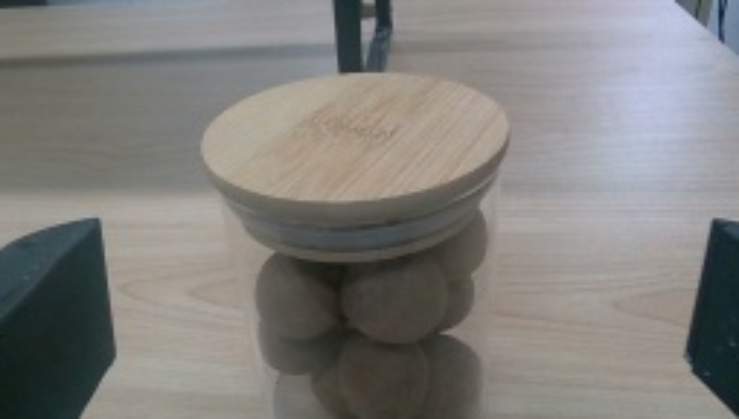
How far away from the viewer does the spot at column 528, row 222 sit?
30.0 centimetres.

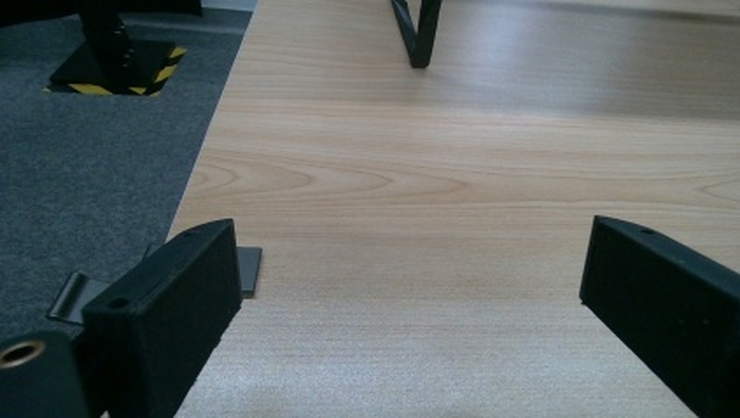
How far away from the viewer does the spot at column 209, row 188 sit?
20.2 centimetres.

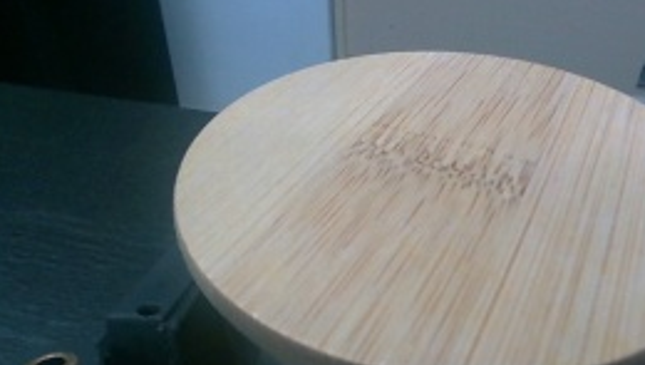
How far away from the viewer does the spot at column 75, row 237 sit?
53.0 centimetres.

